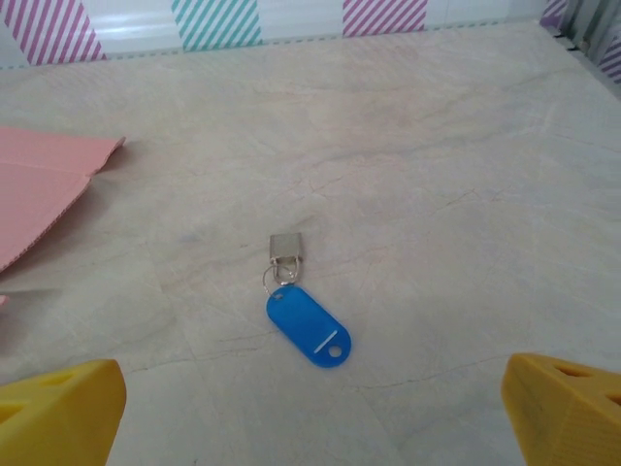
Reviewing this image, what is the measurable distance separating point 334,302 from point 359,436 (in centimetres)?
6.2

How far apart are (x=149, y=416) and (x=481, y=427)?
13.8 cm

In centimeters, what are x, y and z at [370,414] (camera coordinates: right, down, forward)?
(2.7, 7.5, 15.8)

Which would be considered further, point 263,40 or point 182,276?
point 263,40

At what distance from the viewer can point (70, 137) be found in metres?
0.306

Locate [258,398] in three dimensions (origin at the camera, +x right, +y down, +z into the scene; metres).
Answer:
(-0.021, 0.071, 0.165)

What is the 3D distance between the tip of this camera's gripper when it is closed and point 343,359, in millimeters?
84

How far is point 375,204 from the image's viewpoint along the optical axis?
235mm

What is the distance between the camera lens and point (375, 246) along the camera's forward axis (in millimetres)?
214

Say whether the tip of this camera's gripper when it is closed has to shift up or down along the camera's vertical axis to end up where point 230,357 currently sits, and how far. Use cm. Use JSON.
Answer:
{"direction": "down", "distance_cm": 2.3}

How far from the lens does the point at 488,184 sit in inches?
9.40

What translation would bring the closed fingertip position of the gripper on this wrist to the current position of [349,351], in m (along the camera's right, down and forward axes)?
(0.019, 0.019, 0.081)

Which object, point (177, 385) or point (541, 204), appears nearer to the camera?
point (177, 385)

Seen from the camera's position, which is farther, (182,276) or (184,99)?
(184,99)

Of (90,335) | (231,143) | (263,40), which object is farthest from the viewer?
(263,40)

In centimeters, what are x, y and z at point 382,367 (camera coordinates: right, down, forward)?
(3.4, 6.0, 17.0)

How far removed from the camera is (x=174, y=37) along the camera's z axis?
0.403 metres

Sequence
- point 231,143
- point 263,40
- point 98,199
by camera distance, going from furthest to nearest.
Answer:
point 263,40, point 231,143, point 98,199

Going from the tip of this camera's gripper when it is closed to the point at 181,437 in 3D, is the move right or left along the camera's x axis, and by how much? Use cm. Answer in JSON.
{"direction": "left", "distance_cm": 5.3}

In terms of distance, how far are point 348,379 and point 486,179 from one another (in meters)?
0.157

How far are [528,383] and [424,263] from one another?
0.123 m

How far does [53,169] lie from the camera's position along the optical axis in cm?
28.0

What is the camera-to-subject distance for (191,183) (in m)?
0.259

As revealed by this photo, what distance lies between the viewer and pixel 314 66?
354mm

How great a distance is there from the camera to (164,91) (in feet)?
1.127

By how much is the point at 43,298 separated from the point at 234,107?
199mm

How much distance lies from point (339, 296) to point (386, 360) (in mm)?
39
